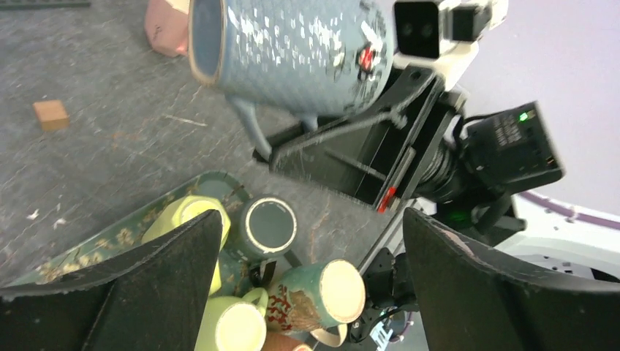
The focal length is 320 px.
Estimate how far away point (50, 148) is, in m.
0.377
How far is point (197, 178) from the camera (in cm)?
46.1
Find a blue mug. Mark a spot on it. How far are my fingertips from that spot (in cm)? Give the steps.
Where the fingertips would meet: at (311, 216), depth ≈ 14.9 cm
Blue mug: at (293, 55), depth ≈ 13.6 cm
Ahead = object depth - fingertip depth = 13.6 - 14.9 = -1.3 cm
Right of the fingertips ≈ -0.7 cm
Down from the fingertips ≈ -7.1 cm
Straight-line distance = √(ahead² + right² + down²) = √((-1.3)² + (-0.7)² + (-7.1)²) = 7.3 cm
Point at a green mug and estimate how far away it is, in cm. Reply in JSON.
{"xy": [233, 328], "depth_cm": 32.1}
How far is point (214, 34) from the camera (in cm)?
12.6
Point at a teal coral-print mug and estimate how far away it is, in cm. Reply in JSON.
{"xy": [317, 294], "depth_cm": 36.4}
